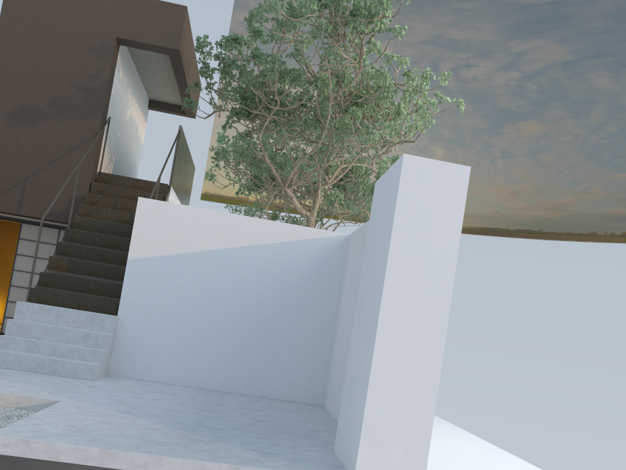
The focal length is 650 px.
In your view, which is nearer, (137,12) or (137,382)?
(137,382)

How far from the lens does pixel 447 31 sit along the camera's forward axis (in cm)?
2260

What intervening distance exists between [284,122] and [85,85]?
3.16 metres

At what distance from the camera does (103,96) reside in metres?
10.6

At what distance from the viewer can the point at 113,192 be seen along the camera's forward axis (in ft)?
34.1

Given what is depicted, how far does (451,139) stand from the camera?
2184 cm

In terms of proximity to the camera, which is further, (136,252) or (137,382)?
(136,252)

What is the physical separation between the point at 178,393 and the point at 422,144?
16462 millimetres

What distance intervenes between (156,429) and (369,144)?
6457mm

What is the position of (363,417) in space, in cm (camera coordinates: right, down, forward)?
(34, 123, 429)

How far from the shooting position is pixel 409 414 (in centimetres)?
431

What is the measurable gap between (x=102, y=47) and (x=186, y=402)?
21.1 ft

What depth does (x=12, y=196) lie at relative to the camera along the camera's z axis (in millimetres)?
10215

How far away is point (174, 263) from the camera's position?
324 inches

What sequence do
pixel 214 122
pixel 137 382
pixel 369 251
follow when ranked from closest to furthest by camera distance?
pixel 369 251, pixel 137 382, pixel 214 122

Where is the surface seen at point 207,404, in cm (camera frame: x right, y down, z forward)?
(-111, 178, 673)

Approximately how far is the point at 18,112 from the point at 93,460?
25.5 feet

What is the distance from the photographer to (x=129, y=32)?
422 inches

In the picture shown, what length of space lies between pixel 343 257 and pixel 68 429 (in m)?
4.63

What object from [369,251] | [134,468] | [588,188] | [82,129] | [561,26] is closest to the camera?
[134,468]

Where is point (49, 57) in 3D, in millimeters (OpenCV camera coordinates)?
(-4094, -2739, 10539)

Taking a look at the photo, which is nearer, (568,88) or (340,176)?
(340,176)

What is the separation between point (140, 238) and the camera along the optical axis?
823 cm
